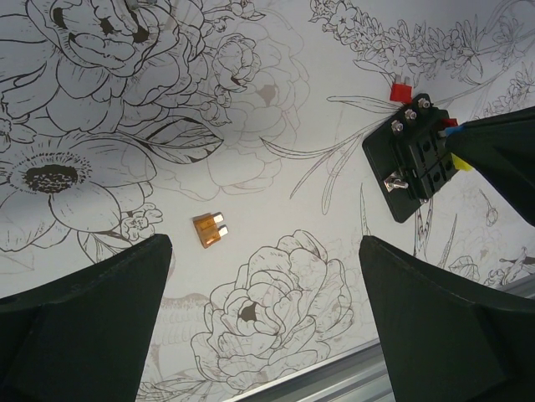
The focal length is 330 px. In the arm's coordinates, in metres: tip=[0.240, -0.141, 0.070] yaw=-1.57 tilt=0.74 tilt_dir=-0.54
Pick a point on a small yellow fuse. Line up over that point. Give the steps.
Small yellow fuse: pixel (209, 232)
Spot straight below the gripper: (213, 206)
Gap right in the picture ≈ -0.004 m
Gap up in the picture ≈ -0.016 m
Picture right, in the arm's axes = (cos(yaw), sin(yaw)) = (cos(-1.57), sin(-1.57)) = (0.001, -1.000)
Picture up, in the arm's axes = (-sin(yaw), cos(yaw)) = (1.000, 0.001)
Move = gap right * picture right + gap up * picture up = -0.004 * (0.001, -1.000) + (-0.016) * (1.000, 0.001) = (-0.016, 0.004) m
Goal = tip + move = (0.240, -0.141) + (-0.016, 0.004) = (0.224, -0.137) m
Distance to move = sqrt((-0.016)^2 + 0.004^2) = 0.016 m
Lined up to begin with (within 0.02 m)? 0.016 < 0.02, so yes
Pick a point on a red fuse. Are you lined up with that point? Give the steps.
Red fuse: pixel (402, 91)
Spot straight below the gripper: (213, 206)
Gap right in the picture ≈ 0.150 m
Gap up in the picture ≈ 0.074 m
Picture right, in the arm's axes = (cos(yaw), sin(yaw)) = (cos(-1.57), sin(-1.57)) = (0.001, -1.000)
Picture up, in the arm's axes = (-sin(yaw), cos(yaw)) = (1.000, 0.001)
Move = gap right * picture right + gap up * picture up = 0.150 * (0.001, -1.000) + 0.074 * (1.000, 0.001) = (0.074, -0.150) m
Goal = tip + move = (0.240, -0.141) + (0.074, -0.150) = (0.314, -0.291) m
Distance to move = sqrt(0.074^2 + (-0.150)^2) = 0.167 m
Lined up (within 0.02 m)? 0.167 >= 0.02, so no
